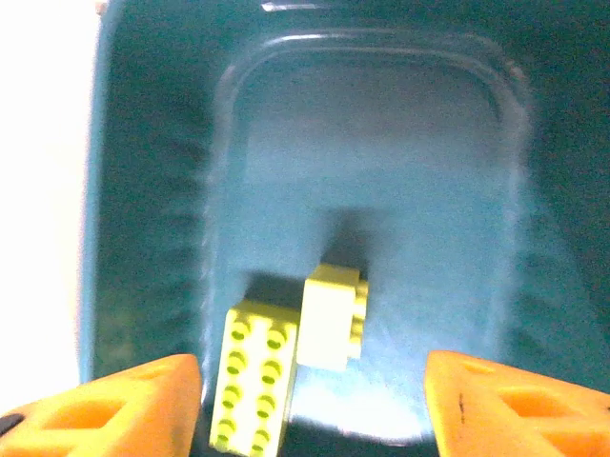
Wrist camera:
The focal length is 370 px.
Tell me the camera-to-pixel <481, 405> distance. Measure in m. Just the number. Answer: 0.065
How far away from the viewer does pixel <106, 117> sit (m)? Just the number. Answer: 0.119
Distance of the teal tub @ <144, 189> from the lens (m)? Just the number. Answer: 0.140
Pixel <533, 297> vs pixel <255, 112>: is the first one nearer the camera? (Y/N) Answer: Y
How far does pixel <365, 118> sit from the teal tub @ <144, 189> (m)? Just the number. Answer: 0.096
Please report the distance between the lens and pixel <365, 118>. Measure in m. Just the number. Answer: 0.163
